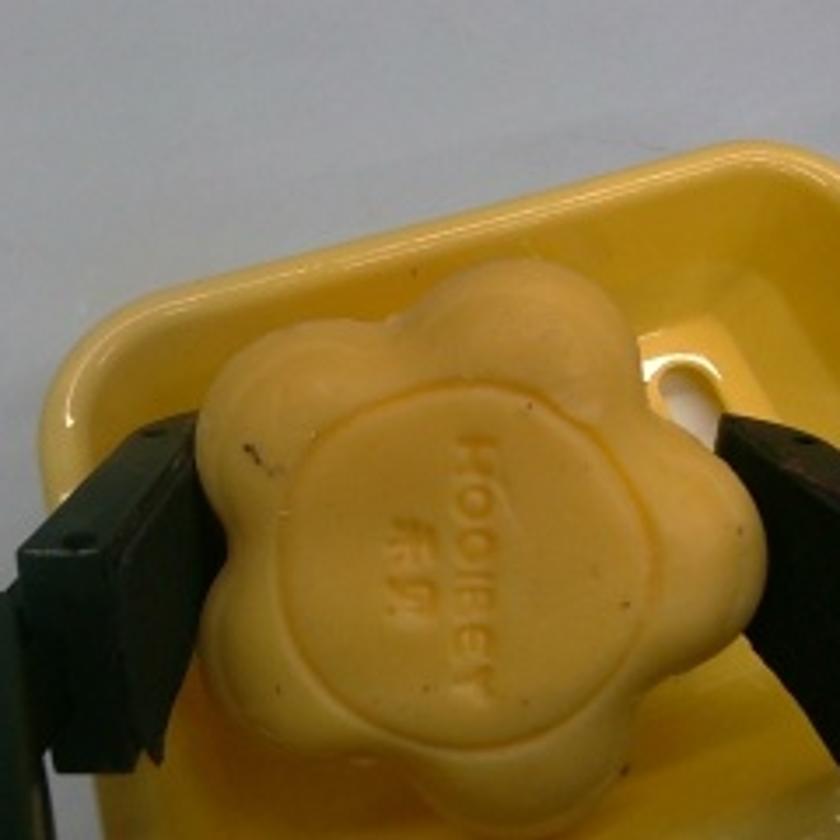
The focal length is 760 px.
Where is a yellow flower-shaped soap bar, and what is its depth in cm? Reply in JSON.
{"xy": [498, 537], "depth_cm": 7.0}
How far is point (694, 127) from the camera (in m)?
0.168
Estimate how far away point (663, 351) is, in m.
0.135
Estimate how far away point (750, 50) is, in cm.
17.9
